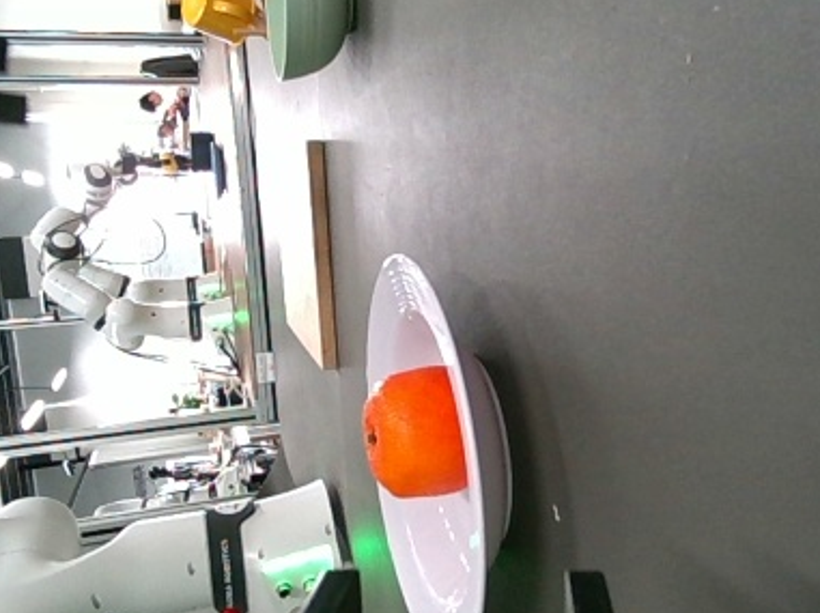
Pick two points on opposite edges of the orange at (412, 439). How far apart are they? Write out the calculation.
Real span ≈ 6.2 cm
Edge pixels: (402, 372), (421, 496)
Apparent span = √((421 - 402)² + (496 - 372)²) = 125 px
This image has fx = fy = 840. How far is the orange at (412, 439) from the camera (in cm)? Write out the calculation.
Depth = focal length × real span / apparent span = 840 × 6.2 / 125 = 41.7 cm
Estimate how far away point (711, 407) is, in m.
0.244
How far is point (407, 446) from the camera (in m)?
0.401
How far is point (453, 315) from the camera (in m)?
0.475
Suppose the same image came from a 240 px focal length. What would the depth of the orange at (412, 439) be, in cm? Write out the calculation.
Depth = focal length × real span / apparent span = 240 × 6.2 / 125 = 11.9 cm
